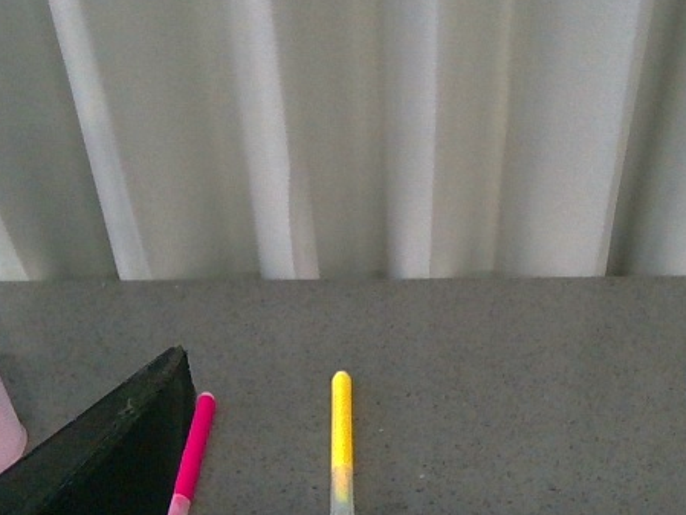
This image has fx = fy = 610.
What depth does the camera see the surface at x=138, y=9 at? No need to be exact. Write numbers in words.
Fifty-four centimetres.
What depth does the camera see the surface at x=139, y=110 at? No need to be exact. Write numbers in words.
Fifty-eight centimetres.
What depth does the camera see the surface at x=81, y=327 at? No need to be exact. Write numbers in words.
Sixty centimetres.
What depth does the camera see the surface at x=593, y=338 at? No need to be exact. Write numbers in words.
Fifty-five centimetres.
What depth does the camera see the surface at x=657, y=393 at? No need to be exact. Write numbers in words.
Forty-eight centimetres.
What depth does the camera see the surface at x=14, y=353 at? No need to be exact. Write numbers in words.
Fifty-eight centimetres.
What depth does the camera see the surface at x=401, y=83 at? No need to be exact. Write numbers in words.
Fifty-five centimetres.
